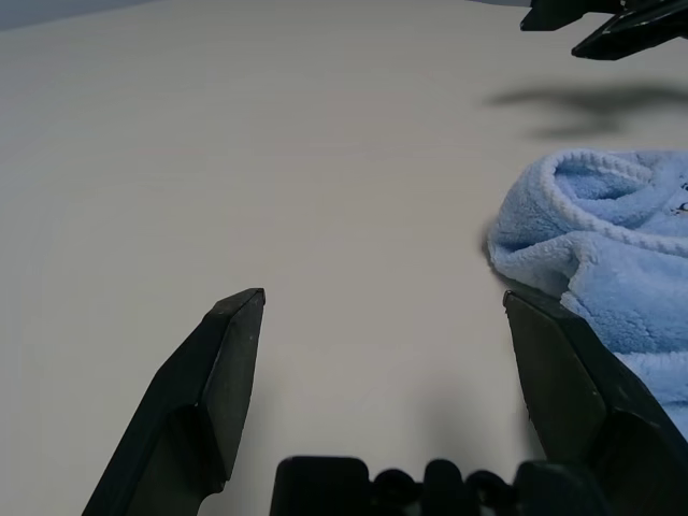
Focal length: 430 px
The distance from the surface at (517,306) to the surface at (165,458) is 8.9 centimetres.
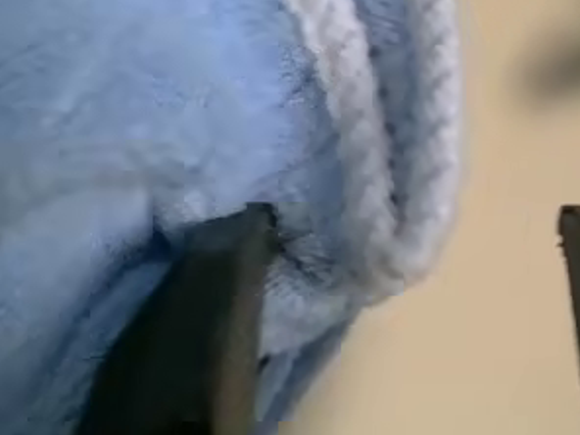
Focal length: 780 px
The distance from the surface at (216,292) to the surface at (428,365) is 8.4 centimetres.
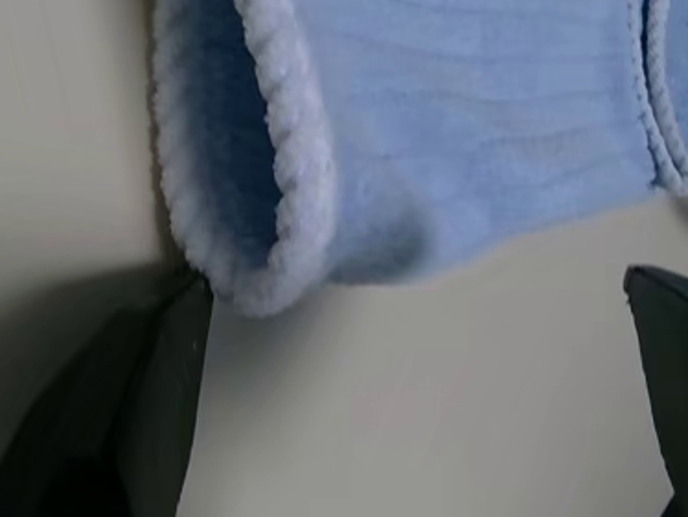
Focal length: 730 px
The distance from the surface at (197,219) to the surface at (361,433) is 6.3 centimetres.
